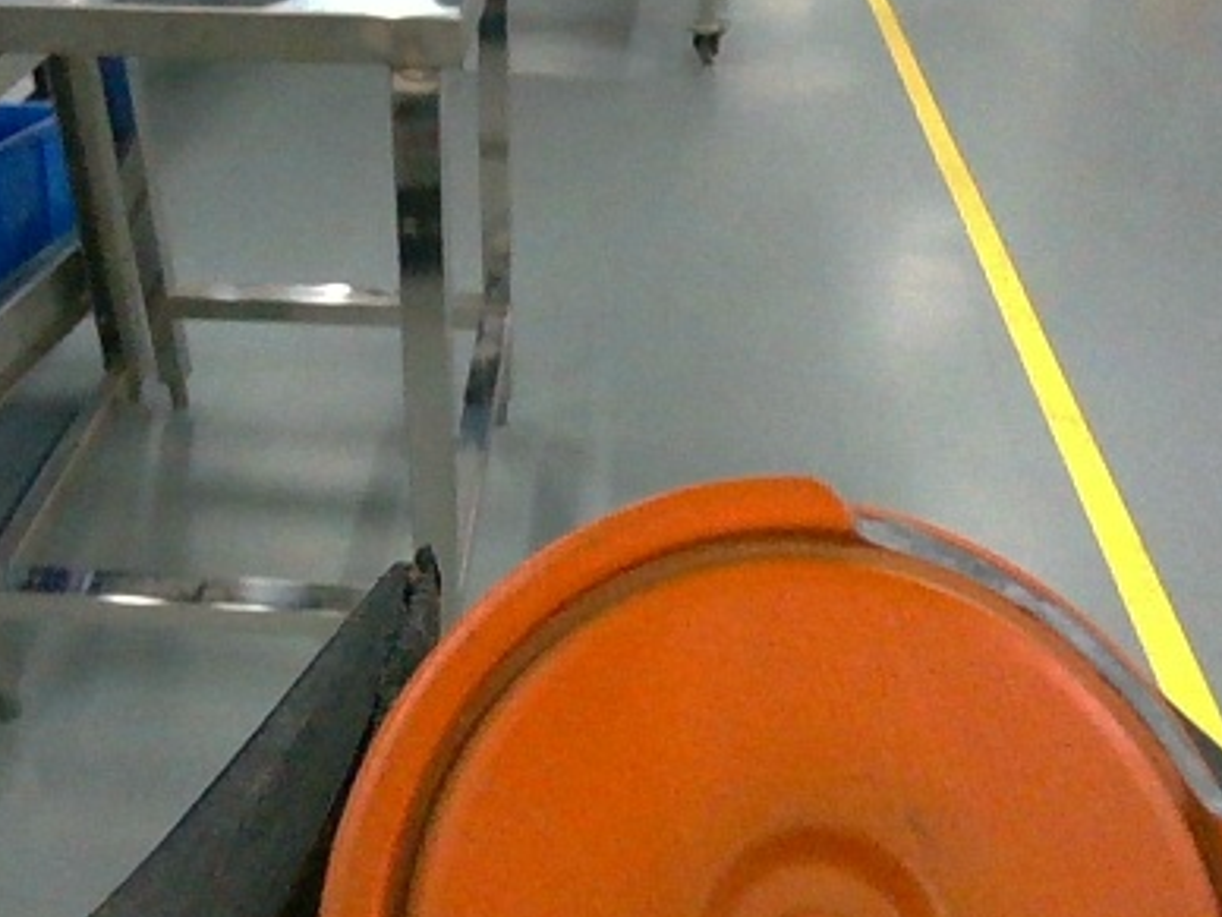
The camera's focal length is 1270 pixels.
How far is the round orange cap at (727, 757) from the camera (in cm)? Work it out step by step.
Physical span ≈ 4.4 cm
Endpoints: (366, 757), (1195, 757)
Span in pixels = 1195 - 366 = 829 px
Distance = focal length * physical span / span in pixels = 1270 * 4.4 / 829 = 6.7 cm
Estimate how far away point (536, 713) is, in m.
0.067
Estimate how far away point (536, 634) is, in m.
0.069
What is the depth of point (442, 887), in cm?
7.0
